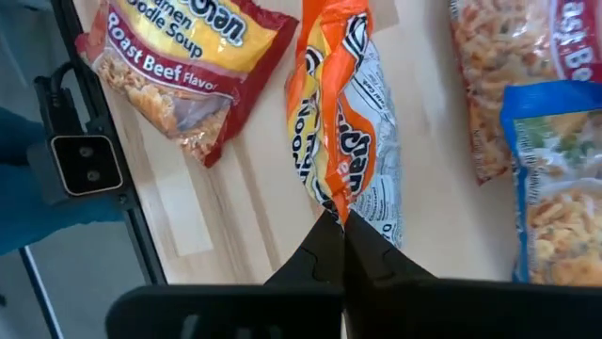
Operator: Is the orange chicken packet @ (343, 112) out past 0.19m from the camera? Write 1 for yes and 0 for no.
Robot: 0
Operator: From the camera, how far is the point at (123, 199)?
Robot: 0.248m
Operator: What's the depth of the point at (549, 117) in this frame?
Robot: 0.120m
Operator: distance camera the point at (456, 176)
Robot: 0.188m
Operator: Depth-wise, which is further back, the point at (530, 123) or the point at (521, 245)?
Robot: the point at (521, 245)
